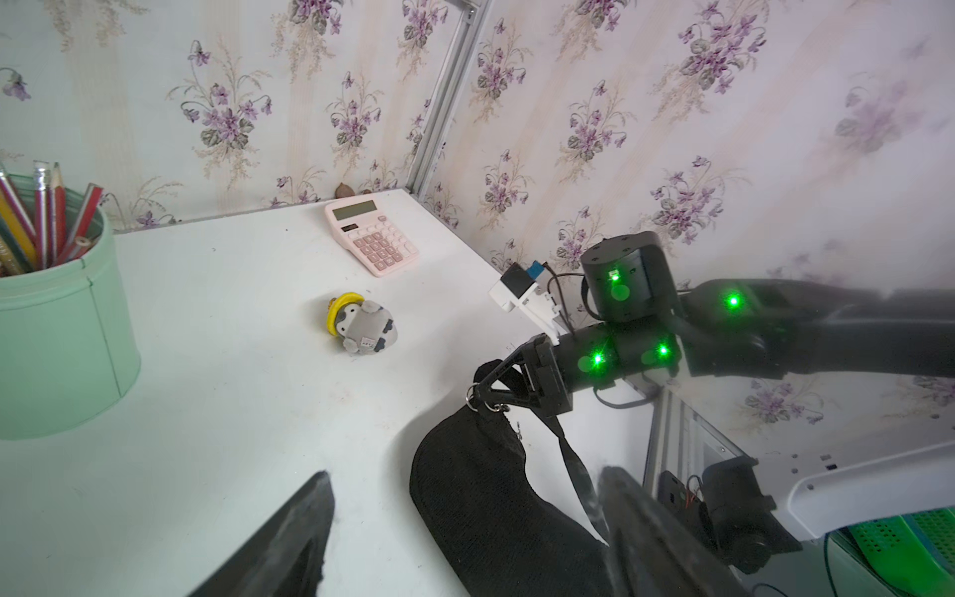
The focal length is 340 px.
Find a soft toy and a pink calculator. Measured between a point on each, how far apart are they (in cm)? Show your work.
Soft toy: pixel (359, 322), depth: about 40.6 cm
Pink calculator: pixel (366, 233), depth: about 58.4 cm
Difference in the image plane: about 14.0 cm
Depth difference = 58.4 - 40.6 = 17.8 cm
Straight-line distance = sqrt(difference in the image plane^2 + depth difference^2) = sqrt(14.0^2 + 17.8^2) = 22.6 cm
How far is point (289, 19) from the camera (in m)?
0.451
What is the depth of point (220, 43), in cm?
40.6
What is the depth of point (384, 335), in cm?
41.4
